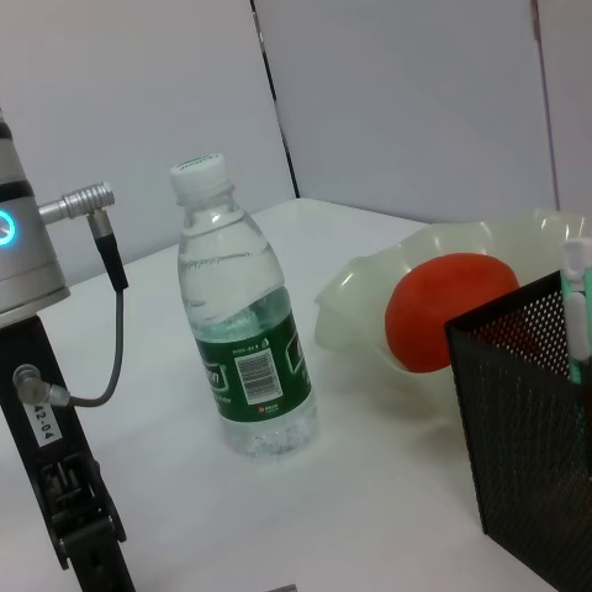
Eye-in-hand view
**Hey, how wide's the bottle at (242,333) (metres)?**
0.058 metres

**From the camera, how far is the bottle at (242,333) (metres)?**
0.409 metres

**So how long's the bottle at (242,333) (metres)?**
0.178 metres

